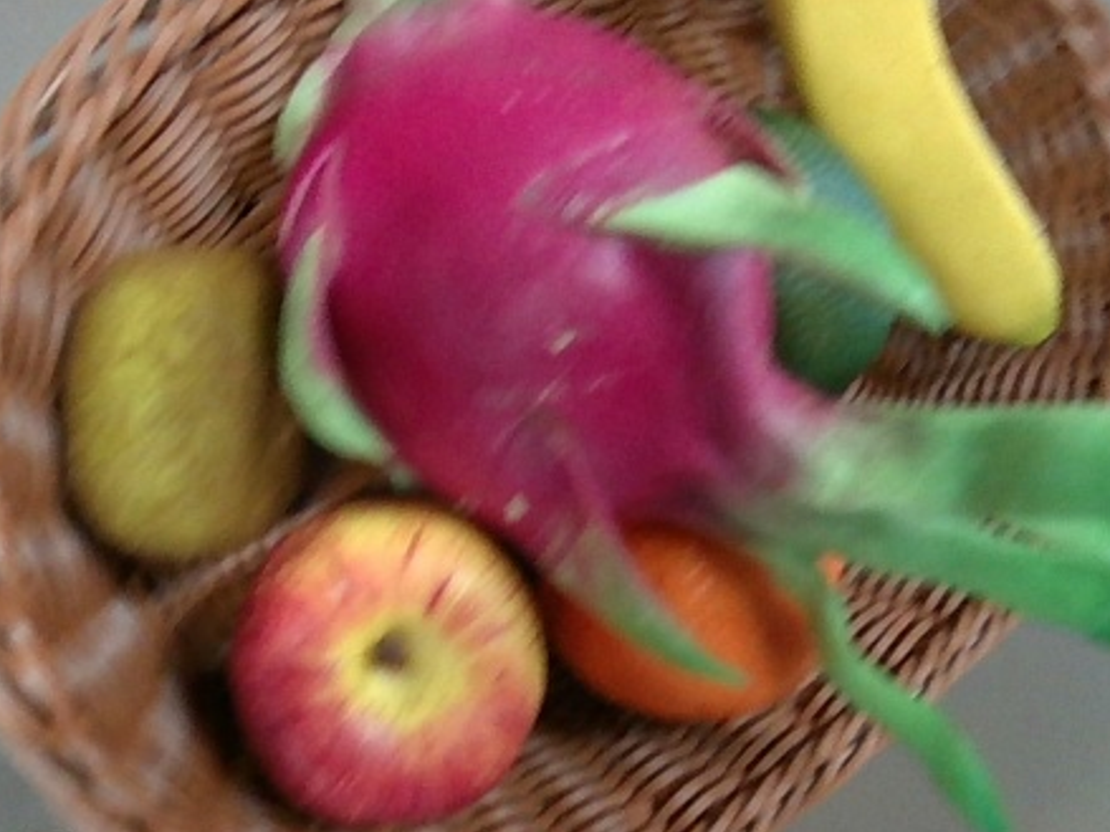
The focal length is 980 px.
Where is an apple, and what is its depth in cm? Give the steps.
Pixel: (385, 671)
Edge pixels: (379, 502), (394, 823)
Span in pixels = sqrt((394 - 379)**2 + (823 - 502)**2) = 321 px
True span ~ 6.7 cm
Distance = focal length * true span / span in pixels = 980 * 6.7 / 321 = 20.5 cm
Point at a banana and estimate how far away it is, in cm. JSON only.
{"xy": [853, 3], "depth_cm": 23.8}
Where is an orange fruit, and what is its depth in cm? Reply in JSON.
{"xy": [721, 595], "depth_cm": 22.1}
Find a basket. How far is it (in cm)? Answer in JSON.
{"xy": [132, 142], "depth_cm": 20.7}
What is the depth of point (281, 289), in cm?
21.0
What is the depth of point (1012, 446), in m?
0.177
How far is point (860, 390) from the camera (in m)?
0.312
